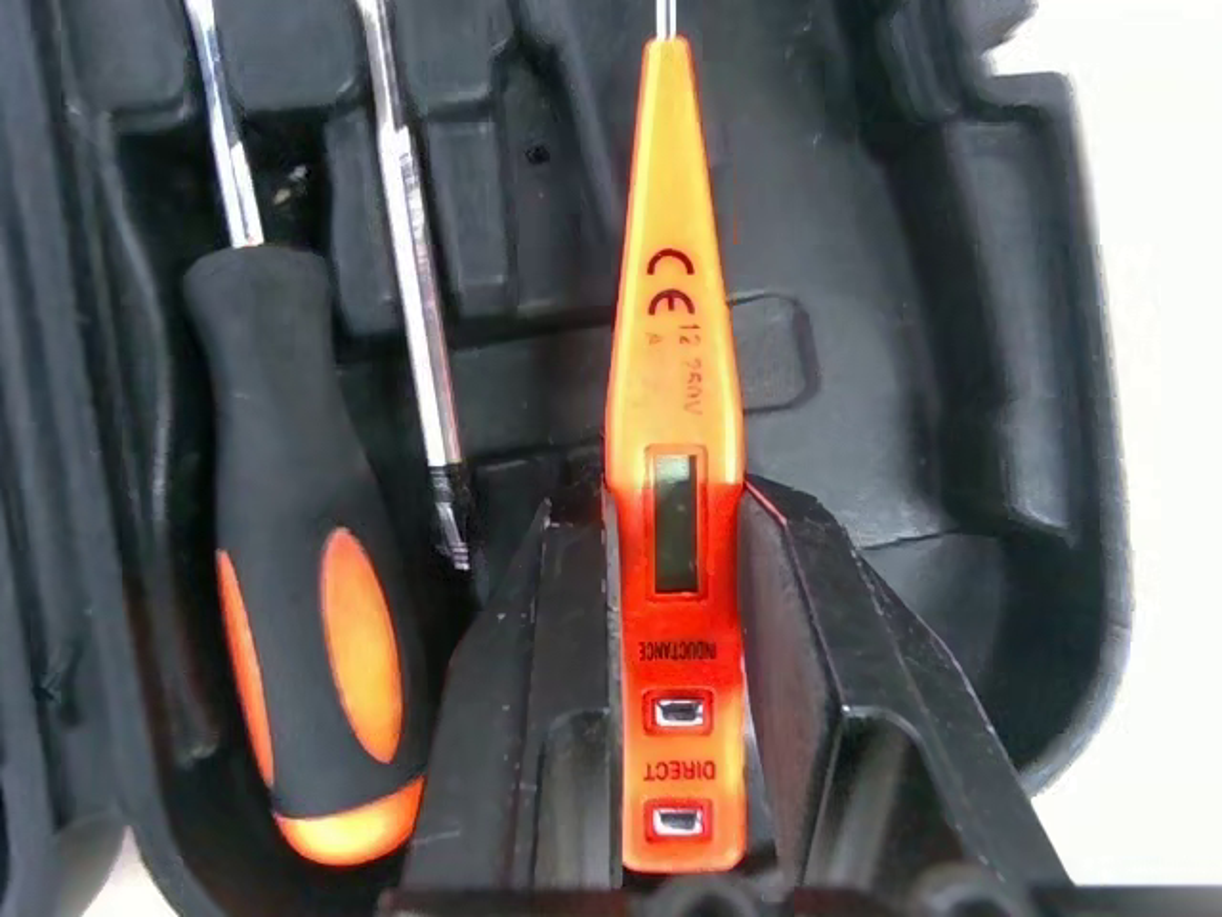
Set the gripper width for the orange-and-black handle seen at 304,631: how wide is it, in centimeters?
2.3 cm.
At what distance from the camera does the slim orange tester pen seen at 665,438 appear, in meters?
0.090 m.
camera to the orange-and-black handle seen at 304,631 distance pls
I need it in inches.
3.8 in.
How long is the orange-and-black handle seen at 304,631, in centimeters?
8.3 cm.
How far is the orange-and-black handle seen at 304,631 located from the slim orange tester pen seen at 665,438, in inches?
2.1 in.
